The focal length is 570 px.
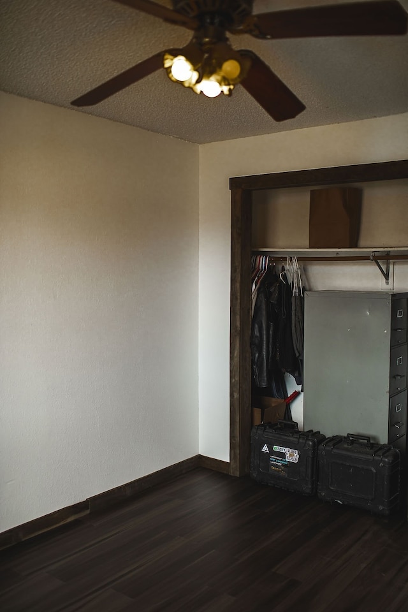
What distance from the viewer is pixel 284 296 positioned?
179 inches

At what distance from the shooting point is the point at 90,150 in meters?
3.77

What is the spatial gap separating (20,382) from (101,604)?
131cm

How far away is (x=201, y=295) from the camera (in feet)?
15.6

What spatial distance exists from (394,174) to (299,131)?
2.67 ft

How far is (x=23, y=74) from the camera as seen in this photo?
2.96 meters

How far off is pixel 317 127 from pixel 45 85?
193 centimetres

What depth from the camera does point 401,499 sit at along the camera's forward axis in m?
3.89

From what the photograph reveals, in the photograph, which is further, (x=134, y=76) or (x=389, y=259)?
(x=389, y=259)

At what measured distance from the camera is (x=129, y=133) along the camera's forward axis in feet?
13.3

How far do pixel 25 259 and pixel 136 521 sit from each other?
1812mm

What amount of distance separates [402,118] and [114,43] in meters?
2.06

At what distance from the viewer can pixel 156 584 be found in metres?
2.97

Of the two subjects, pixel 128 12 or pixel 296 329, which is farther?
pixel 296 329

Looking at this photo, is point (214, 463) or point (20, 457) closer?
point (20, 457)

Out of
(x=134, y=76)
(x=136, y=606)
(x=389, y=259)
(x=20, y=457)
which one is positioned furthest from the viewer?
(x=389, y=259)

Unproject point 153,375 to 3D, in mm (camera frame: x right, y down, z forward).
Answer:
(-379, 529, 4344)

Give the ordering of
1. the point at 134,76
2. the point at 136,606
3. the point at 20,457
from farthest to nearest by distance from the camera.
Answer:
the point at 20,457 > the point at 136,606 > the point at 134,76

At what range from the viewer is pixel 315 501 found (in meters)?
4.04

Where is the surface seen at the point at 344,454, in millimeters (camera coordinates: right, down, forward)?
(953, 1009, 3883)

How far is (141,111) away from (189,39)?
122 cm

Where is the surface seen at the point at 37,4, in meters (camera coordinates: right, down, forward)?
(-0.63, -1.15, 2.18)

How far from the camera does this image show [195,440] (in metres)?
4.77
